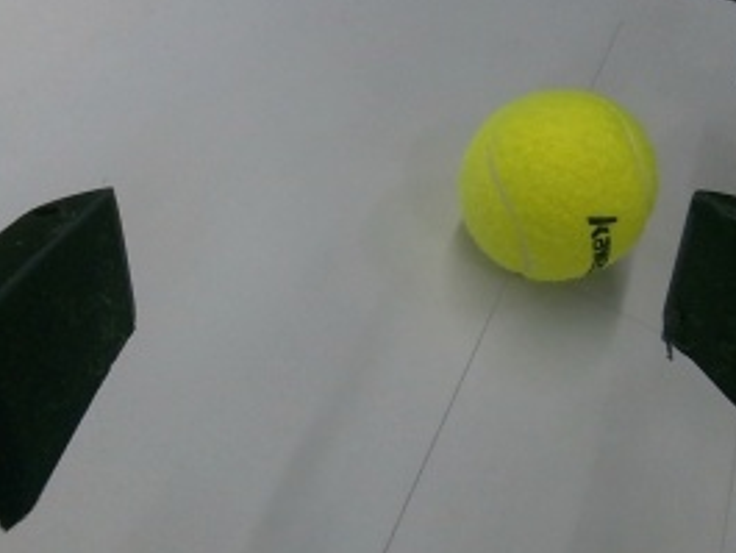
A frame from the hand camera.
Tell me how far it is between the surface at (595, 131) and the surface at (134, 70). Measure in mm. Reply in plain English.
In the real scene, the surface at (595, 131) and the surface at (134, 70) are separated by 204 mm, point to point.

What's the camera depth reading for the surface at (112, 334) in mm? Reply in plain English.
The distance between the lens and the surface at (112, 334) is 88 mm.

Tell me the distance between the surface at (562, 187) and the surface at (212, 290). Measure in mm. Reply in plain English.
The 3D distance between the surface at (562, 187) and the surface at (212, 290) comes to 123 mm.

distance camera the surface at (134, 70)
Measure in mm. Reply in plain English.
The camera is separated from the surface at (134, 70) by 273 mm.

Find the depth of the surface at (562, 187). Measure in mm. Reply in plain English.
From where the picture was taken, the surface at (562, 187) is about 185 mm away.

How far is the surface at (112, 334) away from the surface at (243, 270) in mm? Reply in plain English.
Going straight from the surface at (112, 334) to the surface at (243, 270) covers 134 mm.

